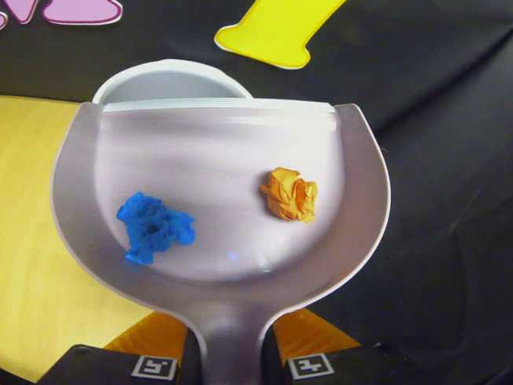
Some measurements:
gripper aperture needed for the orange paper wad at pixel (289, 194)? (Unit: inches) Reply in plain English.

In reality, the orange paper wad at pixel (289, 194) is 1.5 in wide.

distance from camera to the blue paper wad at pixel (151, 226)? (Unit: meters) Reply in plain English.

The camera is separated from the blue paper wad at pixel (151, 226) by 0.159 m.

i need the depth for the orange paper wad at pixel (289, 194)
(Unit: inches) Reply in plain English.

From the viewpoint of this photo, the orange paper wad at pixel (289, 194) is 6.4 in away.

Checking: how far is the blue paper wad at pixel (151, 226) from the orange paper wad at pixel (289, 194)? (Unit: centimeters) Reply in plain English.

distance from the blue paper wad at pixel (151, 226) to the orange paper wad at pixel (289, 194) is roughly 9.4 cm

